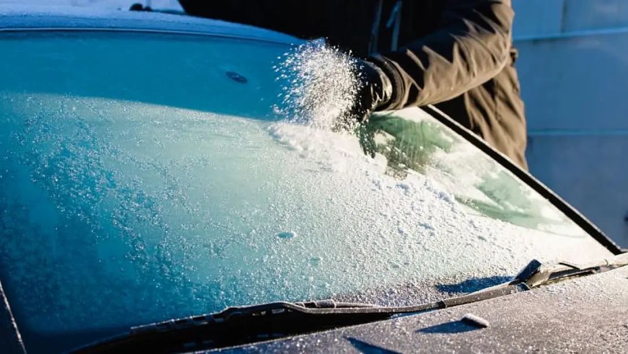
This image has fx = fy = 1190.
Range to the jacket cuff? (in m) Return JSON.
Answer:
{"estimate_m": 2.30}
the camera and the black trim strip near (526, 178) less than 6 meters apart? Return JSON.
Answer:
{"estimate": true}
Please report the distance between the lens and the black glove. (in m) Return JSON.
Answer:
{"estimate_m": 2.25}
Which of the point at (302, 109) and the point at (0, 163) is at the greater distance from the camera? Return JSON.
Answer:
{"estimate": "point at (302, 109)"}
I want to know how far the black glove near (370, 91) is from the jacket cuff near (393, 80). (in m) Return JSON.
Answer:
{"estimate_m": 0.08}
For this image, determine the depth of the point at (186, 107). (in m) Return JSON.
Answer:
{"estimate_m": 2.05}
